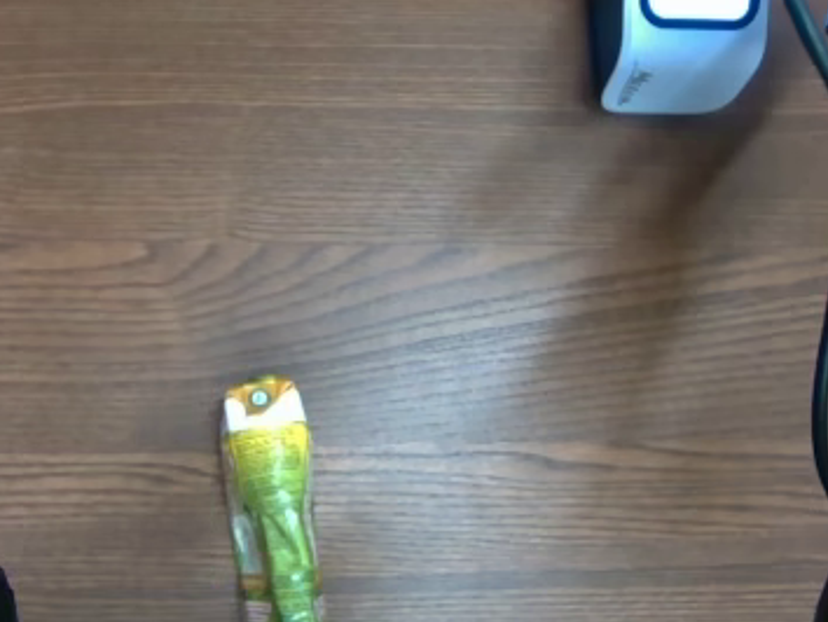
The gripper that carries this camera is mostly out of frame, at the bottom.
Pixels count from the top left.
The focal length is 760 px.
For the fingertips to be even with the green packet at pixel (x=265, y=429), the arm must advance 24.9 cm.
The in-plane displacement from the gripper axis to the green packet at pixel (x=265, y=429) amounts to 6.7 cm to the left and 13.4 cm down.
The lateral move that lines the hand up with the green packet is 6.7 cm to the left.
